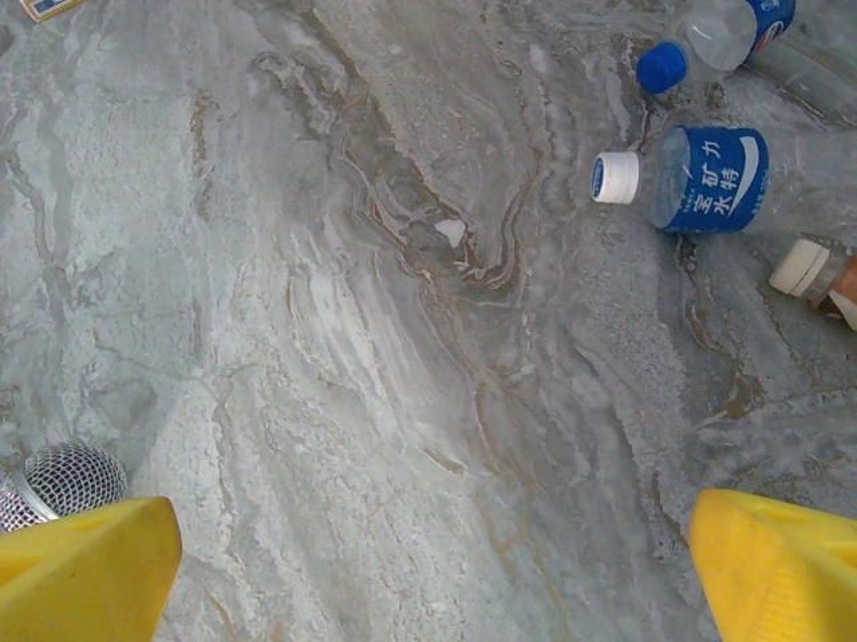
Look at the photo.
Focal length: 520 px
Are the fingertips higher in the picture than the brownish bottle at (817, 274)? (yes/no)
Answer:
No
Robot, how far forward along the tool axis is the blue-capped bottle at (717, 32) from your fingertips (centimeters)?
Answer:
Approx. 35 centimeters
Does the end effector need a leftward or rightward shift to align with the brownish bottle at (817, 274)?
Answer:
Right
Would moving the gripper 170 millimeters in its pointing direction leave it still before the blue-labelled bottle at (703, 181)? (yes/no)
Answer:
Yes
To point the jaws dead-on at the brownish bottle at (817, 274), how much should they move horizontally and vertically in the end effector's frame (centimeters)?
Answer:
22 centimeters right, 3 centimeters down
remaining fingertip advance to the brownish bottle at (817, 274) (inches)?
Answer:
Approx. 8 inches
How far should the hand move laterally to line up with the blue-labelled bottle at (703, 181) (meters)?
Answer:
0.15 meters right
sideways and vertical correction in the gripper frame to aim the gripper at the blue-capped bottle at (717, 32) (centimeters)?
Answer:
20 centimeters right, 10 centimeters up
